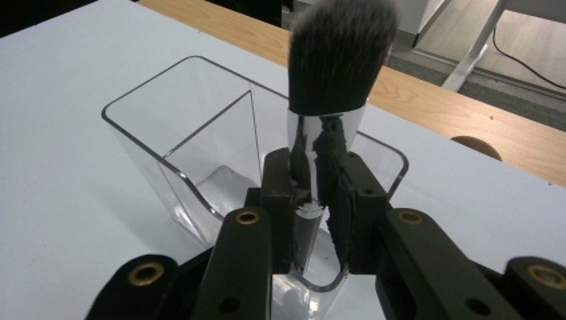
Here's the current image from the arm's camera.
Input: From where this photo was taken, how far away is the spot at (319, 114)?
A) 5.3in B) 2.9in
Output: B) 2.9in
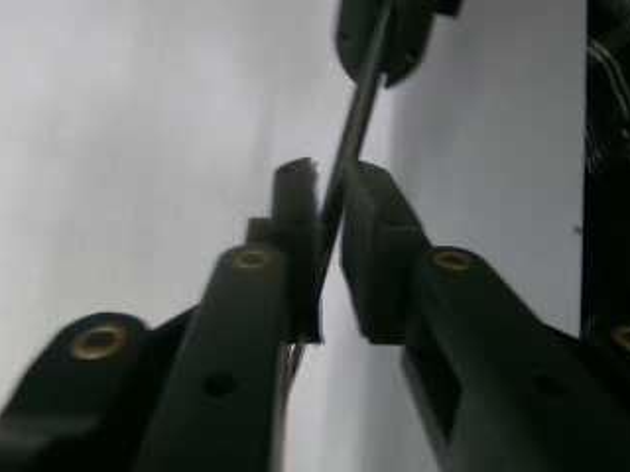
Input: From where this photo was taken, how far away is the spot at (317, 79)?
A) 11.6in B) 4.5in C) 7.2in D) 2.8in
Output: C) 7.2in
